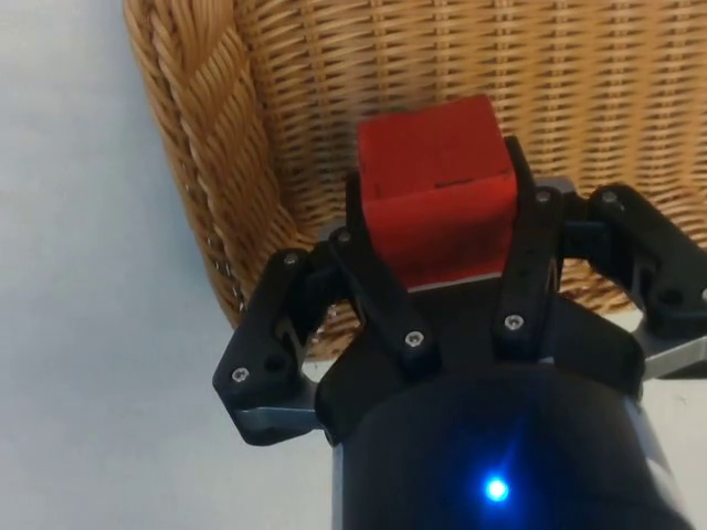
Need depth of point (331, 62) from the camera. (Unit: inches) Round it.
11
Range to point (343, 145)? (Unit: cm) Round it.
30
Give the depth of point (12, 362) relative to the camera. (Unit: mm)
382
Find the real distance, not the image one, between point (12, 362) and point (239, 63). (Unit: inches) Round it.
9
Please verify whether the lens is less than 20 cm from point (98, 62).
no
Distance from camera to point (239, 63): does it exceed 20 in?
no
